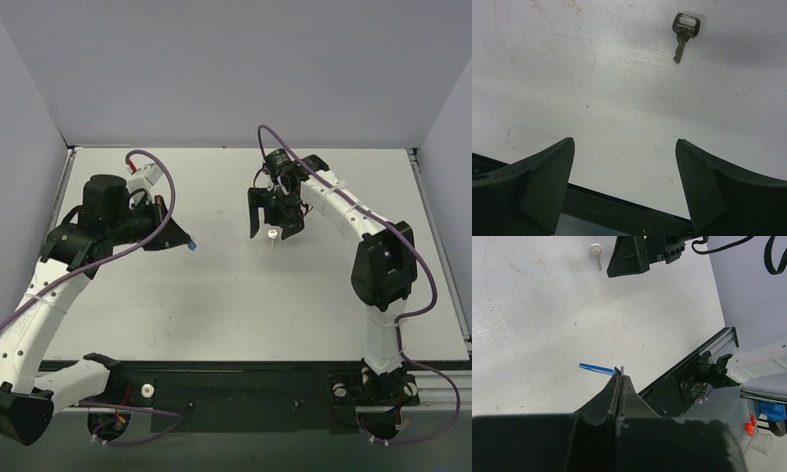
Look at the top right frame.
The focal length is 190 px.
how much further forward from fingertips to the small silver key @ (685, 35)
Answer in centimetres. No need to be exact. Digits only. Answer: 10
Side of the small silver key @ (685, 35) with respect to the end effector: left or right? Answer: right
